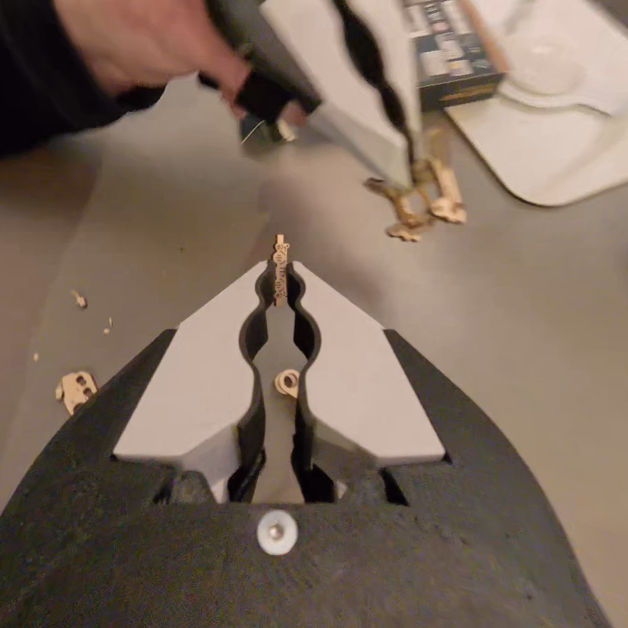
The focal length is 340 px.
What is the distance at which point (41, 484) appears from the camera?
0.056m

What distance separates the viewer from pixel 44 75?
17.5 centimetres

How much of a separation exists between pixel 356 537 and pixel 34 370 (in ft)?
0.813

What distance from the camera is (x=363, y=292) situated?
0.231 meters

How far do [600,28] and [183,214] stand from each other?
1.256 feet

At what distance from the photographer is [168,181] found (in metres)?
0.256

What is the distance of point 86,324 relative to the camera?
219 millimetres

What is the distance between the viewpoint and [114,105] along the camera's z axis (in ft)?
0.631

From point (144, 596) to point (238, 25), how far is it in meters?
0.159

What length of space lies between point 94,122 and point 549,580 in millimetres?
285

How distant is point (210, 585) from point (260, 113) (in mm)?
175

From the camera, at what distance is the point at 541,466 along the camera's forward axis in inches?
7.94

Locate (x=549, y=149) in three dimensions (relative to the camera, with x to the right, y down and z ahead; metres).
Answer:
(0.171, -0.122, 0.263)

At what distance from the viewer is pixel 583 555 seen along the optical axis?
0.622 feet

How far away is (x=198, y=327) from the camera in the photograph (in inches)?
3.64

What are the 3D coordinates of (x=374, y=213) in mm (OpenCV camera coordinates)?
(42, -74, 249)

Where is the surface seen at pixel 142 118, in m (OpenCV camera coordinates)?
(-0.151, -0.171, 0.274)

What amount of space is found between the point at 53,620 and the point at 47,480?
2.3 centimetres
